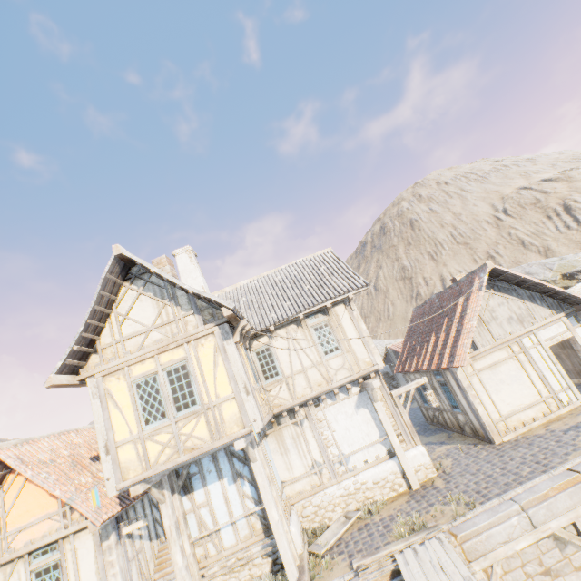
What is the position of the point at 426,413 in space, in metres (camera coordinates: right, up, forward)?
(7.31, -6.62, 15.64)

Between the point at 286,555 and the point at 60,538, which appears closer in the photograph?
the point at 286,555

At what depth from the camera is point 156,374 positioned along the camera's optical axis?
8055mm

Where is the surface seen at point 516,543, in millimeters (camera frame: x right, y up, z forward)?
(5147, -5745, 6602)

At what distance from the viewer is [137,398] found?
310 inches

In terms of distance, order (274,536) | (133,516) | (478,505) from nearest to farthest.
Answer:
(478,505) → (274,536) → (133,516)

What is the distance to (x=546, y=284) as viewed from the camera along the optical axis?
1127 cm

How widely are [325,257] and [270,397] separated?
7.02 m

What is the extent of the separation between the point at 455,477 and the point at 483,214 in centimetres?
6935

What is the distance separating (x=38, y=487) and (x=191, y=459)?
555cm

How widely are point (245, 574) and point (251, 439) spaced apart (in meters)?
3.80

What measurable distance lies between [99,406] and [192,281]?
6.50 metres

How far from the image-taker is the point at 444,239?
6538 centimetres

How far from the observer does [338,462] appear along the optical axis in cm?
1055

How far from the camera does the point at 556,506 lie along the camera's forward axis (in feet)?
22.4

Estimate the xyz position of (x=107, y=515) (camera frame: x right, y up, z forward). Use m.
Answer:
(-5.09, -6.25, 8.08)

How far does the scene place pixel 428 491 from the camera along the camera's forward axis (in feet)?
30.7

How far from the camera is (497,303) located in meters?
11.9

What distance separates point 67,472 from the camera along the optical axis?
29.2ft

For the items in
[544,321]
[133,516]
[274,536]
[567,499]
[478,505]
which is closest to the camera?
[567,499]

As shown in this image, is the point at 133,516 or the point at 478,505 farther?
the point at 133,516

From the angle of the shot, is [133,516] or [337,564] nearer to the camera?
[337,564]

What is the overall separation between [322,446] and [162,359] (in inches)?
259
